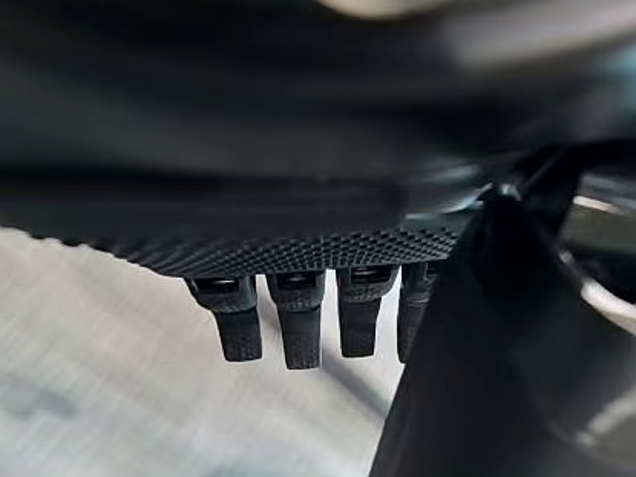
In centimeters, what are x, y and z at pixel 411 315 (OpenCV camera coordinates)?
(2.8, 2.3, 13.8)

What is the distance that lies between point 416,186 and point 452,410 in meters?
0.030

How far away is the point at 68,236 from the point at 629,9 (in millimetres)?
74

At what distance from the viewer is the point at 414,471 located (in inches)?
2.39

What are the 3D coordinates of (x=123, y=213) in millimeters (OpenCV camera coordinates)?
(-27, -3, 67)

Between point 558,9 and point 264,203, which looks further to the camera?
point 264,203

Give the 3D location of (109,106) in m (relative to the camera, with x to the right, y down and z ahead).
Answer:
(-0.024, -0.015, 0.056)

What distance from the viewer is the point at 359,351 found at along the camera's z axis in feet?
0.569

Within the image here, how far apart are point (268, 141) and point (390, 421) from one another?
0.160ft

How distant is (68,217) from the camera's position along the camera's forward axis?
0.067 meters

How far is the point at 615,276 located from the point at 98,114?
0.061 metres

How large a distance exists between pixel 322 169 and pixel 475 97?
0.021 metres

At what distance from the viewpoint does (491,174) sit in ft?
0.193

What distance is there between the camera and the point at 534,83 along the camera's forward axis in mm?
47

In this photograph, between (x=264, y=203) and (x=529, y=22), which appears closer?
(x=529, y=22)

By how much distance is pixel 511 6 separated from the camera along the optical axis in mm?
46

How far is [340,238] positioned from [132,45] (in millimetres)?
43

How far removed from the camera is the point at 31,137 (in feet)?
0.192

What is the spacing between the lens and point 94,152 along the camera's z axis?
5.9 centimetres

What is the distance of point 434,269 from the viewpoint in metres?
0.120
